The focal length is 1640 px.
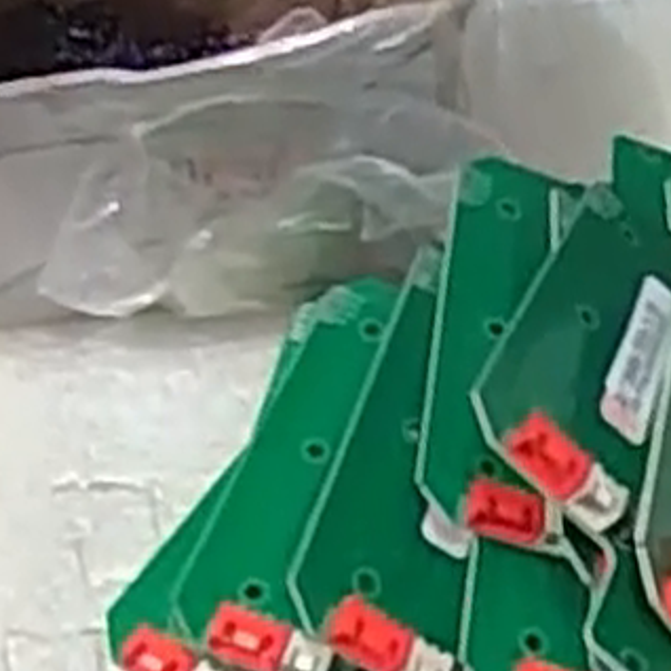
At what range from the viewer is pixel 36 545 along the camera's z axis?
1.170 ft

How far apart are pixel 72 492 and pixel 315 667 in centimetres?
9.5

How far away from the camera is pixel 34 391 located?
37.8 centimetres

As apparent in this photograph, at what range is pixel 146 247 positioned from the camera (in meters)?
0.367

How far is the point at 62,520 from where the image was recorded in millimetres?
360

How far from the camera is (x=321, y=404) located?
1.083ft

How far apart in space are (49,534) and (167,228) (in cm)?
7.0

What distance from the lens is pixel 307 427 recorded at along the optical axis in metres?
0.327

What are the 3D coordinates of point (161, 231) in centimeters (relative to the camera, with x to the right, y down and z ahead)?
(-3.8, -2.3, 36.4)

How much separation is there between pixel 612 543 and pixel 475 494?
0.093ft

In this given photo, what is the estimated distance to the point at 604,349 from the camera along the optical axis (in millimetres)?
310

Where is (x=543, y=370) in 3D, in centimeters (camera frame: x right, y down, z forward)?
(3.7, 0.6, 29.1)

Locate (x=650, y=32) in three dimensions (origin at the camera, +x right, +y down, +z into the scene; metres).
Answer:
(0.087, -0.083, 0.443)

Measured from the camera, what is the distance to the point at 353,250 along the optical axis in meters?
0.367

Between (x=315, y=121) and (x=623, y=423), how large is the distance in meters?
0.095

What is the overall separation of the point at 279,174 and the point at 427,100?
0.116 feet

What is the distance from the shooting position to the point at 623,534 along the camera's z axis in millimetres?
276
